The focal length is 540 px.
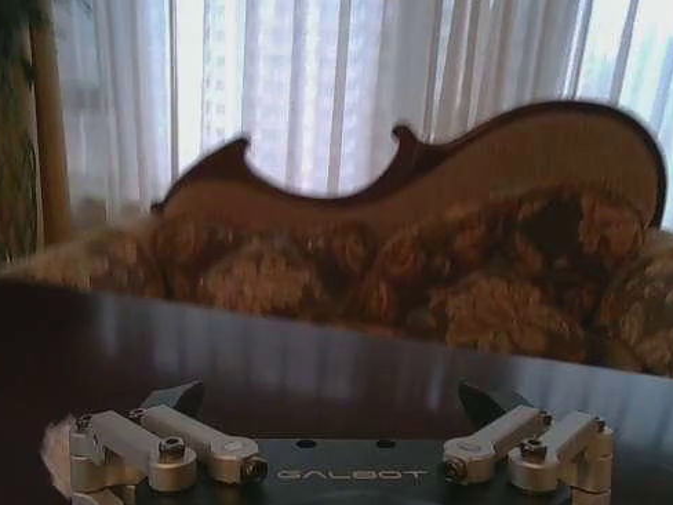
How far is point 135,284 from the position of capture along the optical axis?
5.186 feet

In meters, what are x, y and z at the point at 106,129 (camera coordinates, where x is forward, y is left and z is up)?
(2.594, 1.123, 0.605)

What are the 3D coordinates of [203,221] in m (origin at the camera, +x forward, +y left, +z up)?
(1.720, 0.427, 0.100)

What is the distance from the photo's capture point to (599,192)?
1.47m

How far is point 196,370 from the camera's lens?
0.52 metres

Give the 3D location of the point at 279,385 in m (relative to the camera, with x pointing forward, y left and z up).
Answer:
(0.508, 0.054, -0.127)

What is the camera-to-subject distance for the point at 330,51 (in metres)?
2.31

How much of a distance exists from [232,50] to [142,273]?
1222 mm

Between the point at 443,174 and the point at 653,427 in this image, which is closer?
the point at 653,427

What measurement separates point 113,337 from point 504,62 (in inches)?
82.02

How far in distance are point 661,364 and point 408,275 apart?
25.73 inches

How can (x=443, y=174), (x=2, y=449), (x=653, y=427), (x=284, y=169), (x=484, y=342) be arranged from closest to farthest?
(x=2, y=449), (x=653, y=427), (x=484, y=342), (x=443, y=174), (x=284, y=169)

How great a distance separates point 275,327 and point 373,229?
110.3 cm

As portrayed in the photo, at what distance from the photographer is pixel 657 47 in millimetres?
2130

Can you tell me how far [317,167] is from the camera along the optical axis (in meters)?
2.46

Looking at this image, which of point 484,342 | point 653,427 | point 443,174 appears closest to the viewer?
point 653,427

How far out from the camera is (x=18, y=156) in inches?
78.72

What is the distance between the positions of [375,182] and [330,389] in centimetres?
136.9

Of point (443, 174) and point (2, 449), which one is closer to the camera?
point (2, 449)

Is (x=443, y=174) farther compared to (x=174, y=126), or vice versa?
(x=174, y=126)

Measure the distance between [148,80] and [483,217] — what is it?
1.74 metres

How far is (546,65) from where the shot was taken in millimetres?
2218

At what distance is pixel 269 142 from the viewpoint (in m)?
2.46
